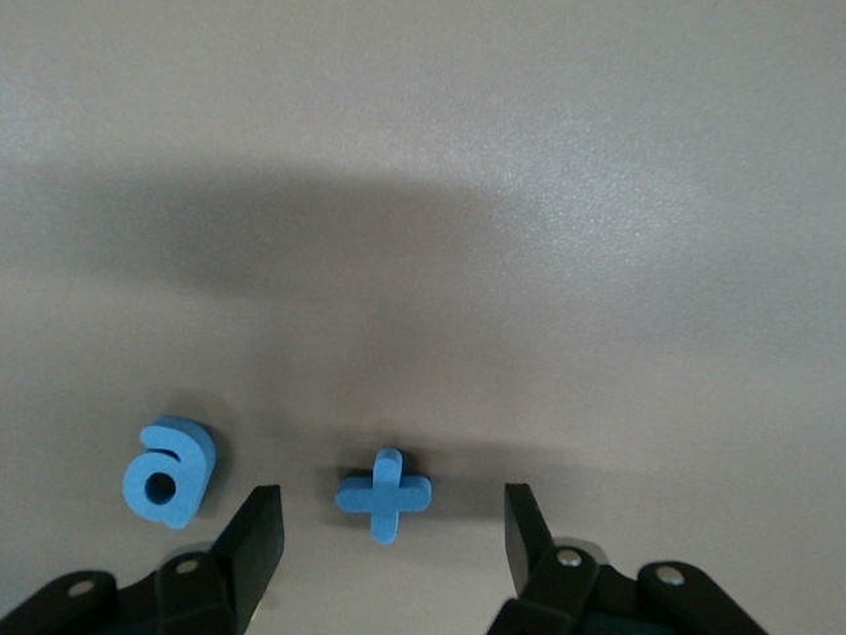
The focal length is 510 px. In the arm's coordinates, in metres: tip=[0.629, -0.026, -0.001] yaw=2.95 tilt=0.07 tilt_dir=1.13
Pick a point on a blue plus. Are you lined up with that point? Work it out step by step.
Blue plus: at (386, 495)
Going straight down, the gripper lands at: (392, 505)
Gap right in the picture ≈ -0.002 m
Gap up in the picture ≈ 0.005 m
Picture right, in the arm's axes = (cos(yaw), sin(yaw)) = (cos(2.95), sin(2.95)) = (-0.982, 0.190)
Picture up, in the arm's axes = (-sin(yaw), cos(yaw)) = (-0.190, -0.982)
Move = gap right · picture right + gap up · picture up = -0.002 · (-0.982, 0.190) + 0.005 · (-0.190, -0.982) = (0.001, -0.005) m
New position = tip + move = (0.629, -0.026) + (0.001, -0.005) = (0.630, -0.031) m
Length of the move = √(0.001² + (-0.005)²) = 0.005 m
Lined up (within 0.02 m)? 0.005 < 0.02, so yes
